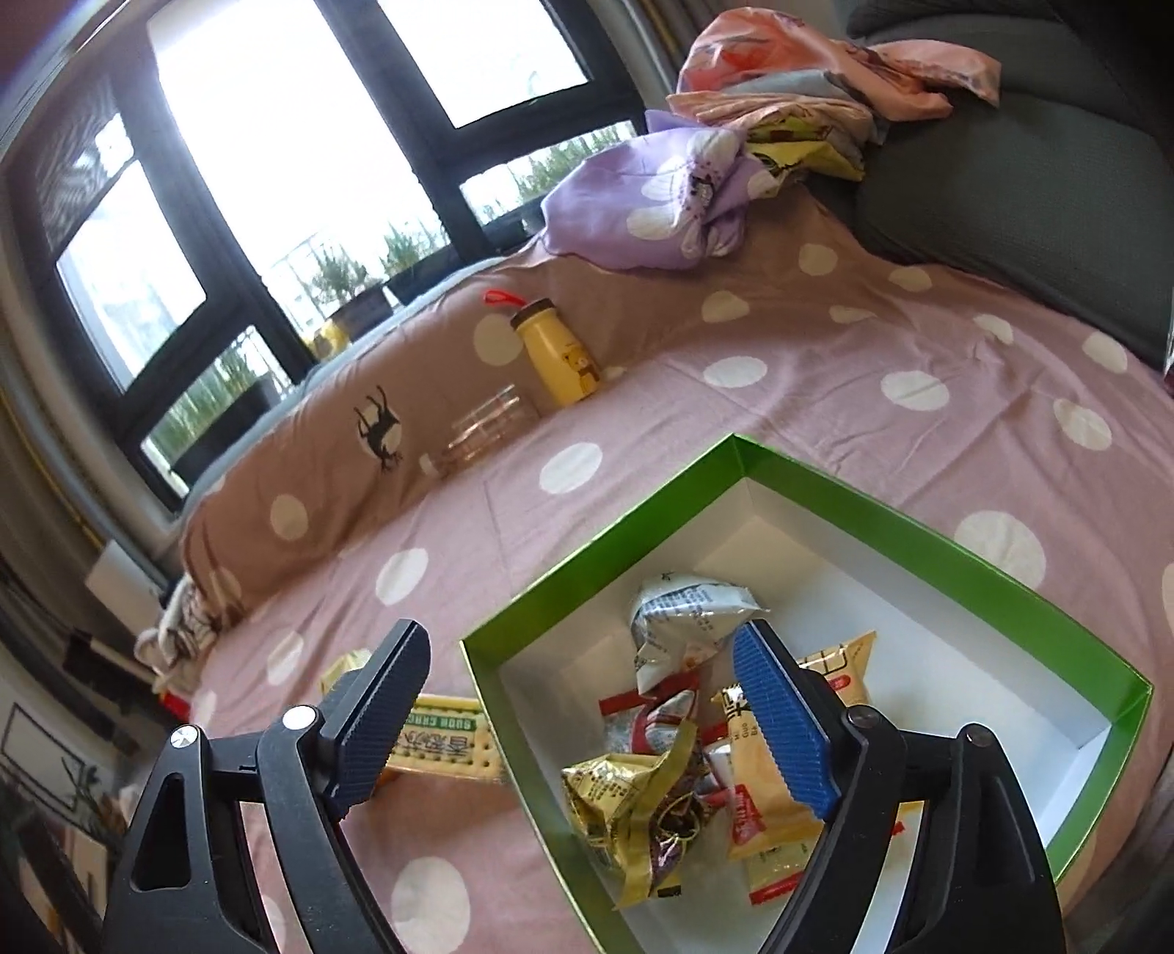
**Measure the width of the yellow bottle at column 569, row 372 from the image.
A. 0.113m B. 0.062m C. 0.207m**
B.

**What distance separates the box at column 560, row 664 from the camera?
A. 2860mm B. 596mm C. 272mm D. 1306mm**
C.

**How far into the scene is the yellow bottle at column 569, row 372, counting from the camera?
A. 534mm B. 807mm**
A.

